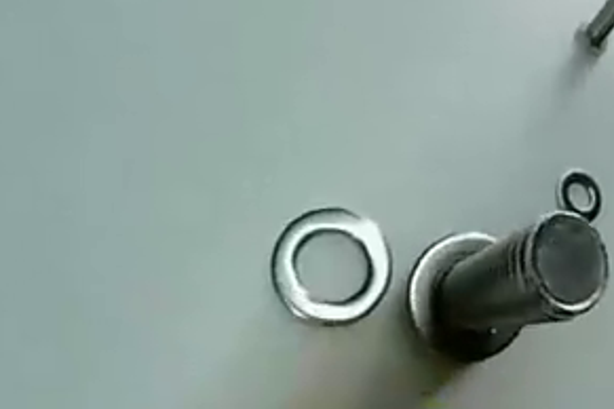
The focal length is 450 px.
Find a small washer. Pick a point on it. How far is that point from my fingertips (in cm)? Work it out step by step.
Where the fingertips would meet: at (304, 404), depth ≈ 12.4 cm
Small washer: at (330, 220), depth ≈ 13.9 cm
Forward = object depth − fingertip depth = 13.9 − 12.4 = 1.5 cm
Right of the fingertips ≈ 0.8 cm
Down from the fingertips ≈ -5.4 cm
Distance = √(forward² + right² + down²) = √(1.5² + 0.8² + (-5.4)²) = 5.7 cm
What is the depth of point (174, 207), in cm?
14.0
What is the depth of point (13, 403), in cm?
12.3
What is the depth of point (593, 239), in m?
0.069
